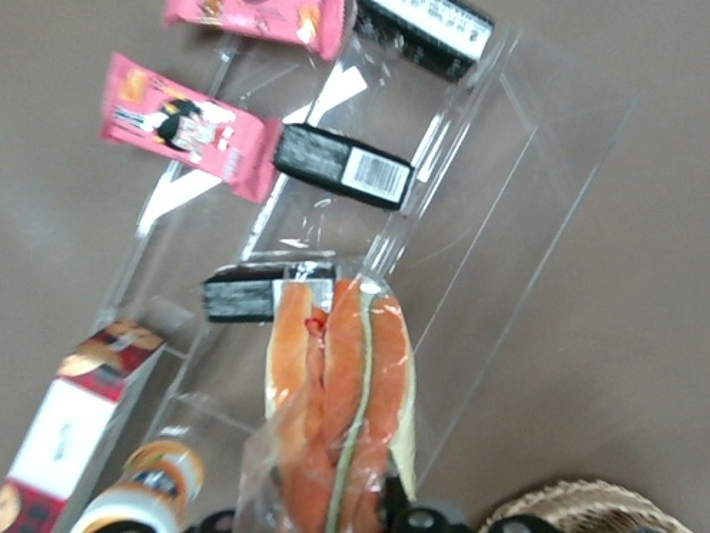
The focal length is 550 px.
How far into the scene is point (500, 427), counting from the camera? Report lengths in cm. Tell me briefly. Close to 46.5 cm.
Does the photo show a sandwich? yes
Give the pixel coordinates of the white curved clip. I can't spot any white curved clip.
